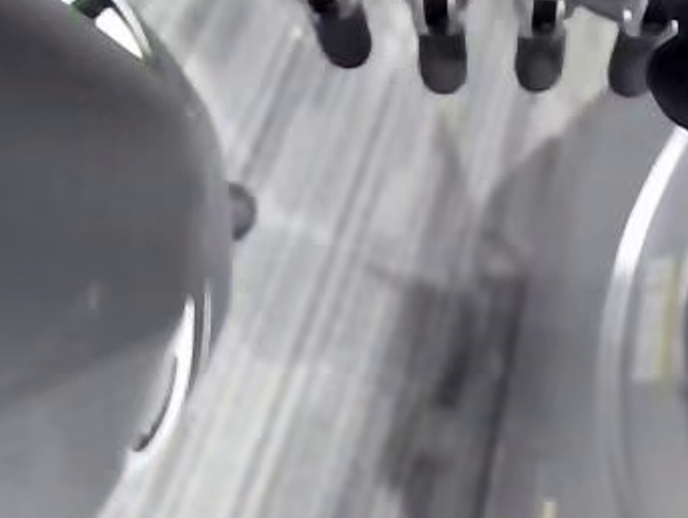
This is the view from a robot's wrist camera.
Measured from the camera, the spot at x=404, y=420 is 0.589 m away.
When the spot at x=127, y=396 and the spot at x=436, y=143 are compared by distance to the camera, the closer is the spot at x=127, y=396.
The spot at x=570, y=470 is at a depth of 0.451 m.
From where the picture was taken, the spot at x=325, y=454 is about 0.571 m away.
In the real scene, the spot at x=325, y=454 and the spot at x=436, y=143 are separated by 0.341 m, point to point.
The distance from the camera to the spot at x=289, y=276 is 0.602 m.
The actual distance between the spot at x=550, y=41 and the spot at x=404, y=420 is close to 0.489 m.
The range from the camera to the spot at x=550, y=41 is 0.149 m.
